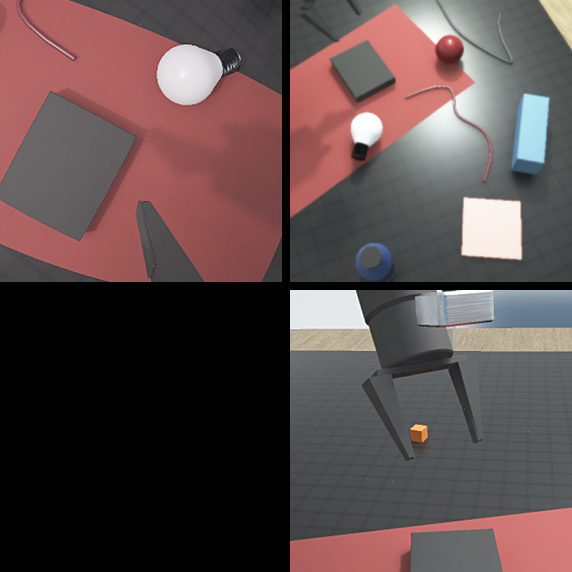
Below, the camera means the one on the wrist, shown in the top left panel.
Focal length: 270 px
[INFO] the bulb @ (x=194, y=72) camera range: 21.6 cm
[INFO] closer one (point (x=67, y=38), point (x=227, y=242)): point (x=67, y=38)
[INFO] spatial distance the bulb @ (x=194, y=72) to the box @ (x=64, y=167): 13.5 cm
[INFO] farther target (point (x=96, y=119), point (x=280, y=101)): point (x=280, y=101)
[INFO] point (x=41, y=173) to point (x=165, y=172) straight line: 11.9 cm
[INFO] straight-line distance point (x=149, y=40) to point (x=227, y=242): 23.8 cm
